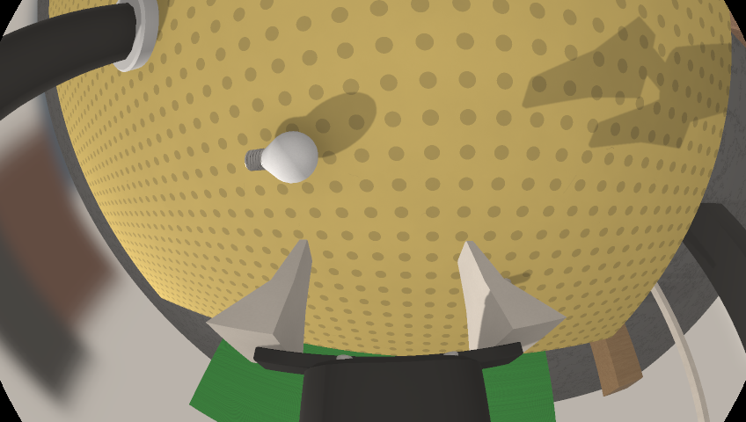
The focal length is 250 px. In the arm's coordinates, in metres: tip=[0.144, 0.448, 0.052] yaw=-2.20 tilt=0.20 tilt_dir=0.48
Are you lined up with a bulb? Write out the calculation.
Bulb: pixel (286, 157)
Going straight down, the gripper lands at: (400, 182)
Offset right in the picture: about -0.073 m
Offset up in the picture: about 0.030 m
Picture right, in the arm's axes = (cos(yaw), sin(yaw)) = (cos(-2.20), sin(-2.20)) = (-0.589, -0.808)
Picture up, in the arm's axes = (-sin(yaw), cos(yaw)) = (0.808, -0.589)
Move = offset right * picture right + offset up * picture up = -0.073 * (-0.589, -0.808) + 0.030 * (0.808, -0.589) = (0.067, 0.041) m
Target = tip + move = (0.144, 0.448) + (0.067, 0.041) = (0.211, 0.489) m
Distance to move = sqrt(0.067^2 + 0.041^2) = 0.079 m
Lined up (within 0.02 m)? 0.079 >= 0.02, so no
